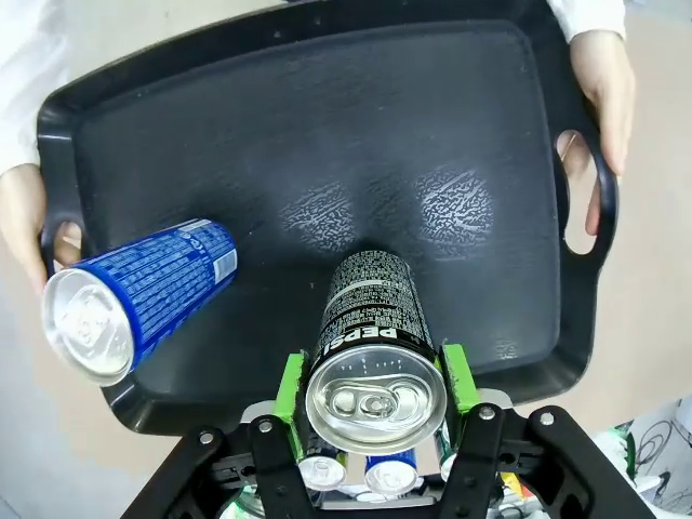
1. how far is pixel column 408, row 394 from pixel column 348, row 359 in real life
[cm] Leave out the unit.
2.3
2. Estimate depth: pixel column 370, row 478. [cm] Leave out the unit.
33.7
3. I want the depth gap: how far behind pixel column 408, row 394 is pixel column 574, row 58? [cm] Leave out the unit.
6.3
